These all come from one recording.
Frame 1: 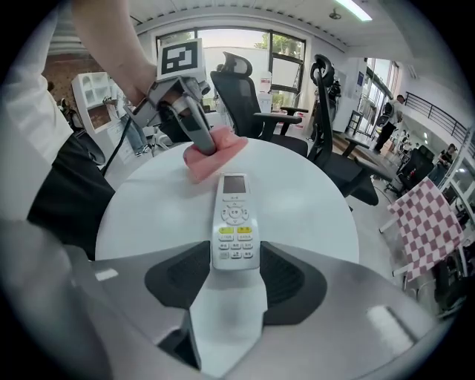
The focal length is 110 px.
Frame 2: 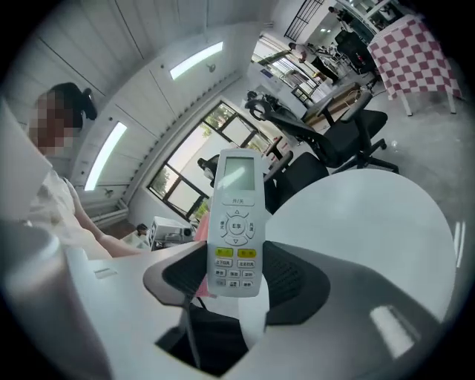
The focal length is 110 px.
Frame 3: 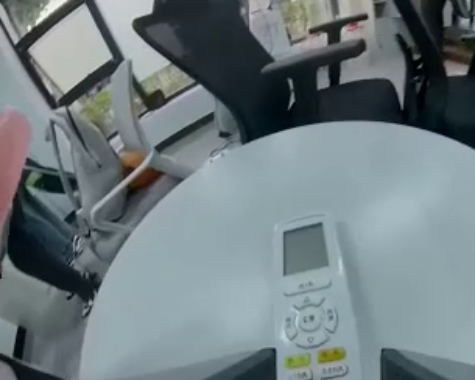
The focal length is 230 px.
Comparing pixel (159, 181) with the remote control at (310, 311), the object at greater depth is pixel (159, 181).
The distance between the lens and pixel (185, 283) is 23 cm.
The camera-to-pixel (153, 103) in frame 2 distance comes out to 160 cm.
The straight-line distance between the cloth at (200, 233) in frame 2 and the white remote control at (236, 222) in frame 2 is 9 cm.
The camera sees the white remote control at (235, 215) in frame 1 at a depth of 14 cm.
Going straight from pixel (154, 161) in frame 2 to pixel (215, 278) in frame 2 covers 351 cm.
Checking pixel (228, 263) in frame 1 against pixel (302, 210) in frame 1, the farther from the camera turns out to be pixel (302, 210) in frame 1.
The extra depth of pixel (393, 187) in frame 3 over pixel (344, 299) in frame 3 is 7 cm.
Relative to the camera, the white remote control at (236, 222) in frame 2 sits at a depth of 9 cm.
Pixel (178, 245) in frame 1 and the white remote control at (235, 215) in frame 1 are 9 cm apart.
